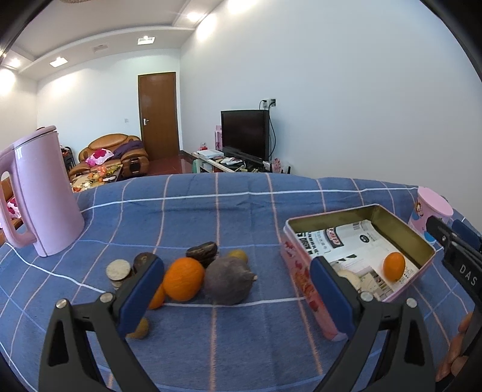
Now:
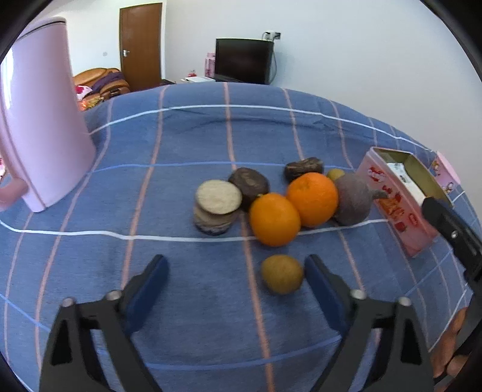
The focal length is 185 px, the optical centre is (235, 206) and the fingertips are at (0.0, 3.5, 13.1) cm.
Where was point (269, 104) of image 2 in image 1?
[197, 193]
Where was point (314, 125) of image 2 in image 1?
[238, 207]
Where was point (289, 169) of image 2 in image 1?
[187, 253]
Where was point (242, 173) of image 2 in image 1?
[142, 256]
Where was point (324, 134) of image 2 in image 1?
[250, 213]
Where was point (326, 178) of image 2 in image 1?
[196, 262]
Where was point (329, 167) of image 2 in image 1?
[244, 246]
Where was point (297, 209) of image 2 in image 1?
[162, 285]
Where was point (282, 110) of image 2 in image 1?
[208, 197]
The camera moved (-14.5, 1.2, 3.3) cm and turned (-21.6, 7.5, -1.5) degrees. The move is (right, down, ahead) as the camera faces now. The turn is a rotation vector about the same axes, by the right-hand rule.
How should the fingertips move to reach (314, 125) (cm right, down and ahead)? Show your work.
Match in image 1: (238, 207)
Lens distortion: too large to triangulate
Depth ≈ 23.2 cm
Right of the camera ≈ 11.4 cm
Down from the camera ≈ -11.6 cm
Offset = (right, down, depth) - fingertips = (11.4, -11.6, 23.2) - (0.0, 3.5, 13.1) = (11.4, -15.1, 10.1) cm
Would the fingertips close on that exact spot? no
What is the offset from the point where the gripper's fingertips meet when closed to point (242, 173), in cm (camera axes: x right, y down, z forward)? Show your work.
Match in image 1: (142, 256)
Lens distortion: too large to triangulate
Depth ≈ 15.5 cm
Right of the camera = (x - centre x) × depth / focal length = (242 - 235) × 15.5 / 185 = 0.6 cm
Down from the camera = (y - centre y) × depth / focal length = (173 - 206) × 15.5 / 185 = -2.8 cm
Offset = (right, down, depth) - fingertips = (0.6, -2.8, 15.5) - (0.0, 3.5, 13.1) = (0.6, -6.3, 2.4) cm
Would the fingertips close on that exact spot? no
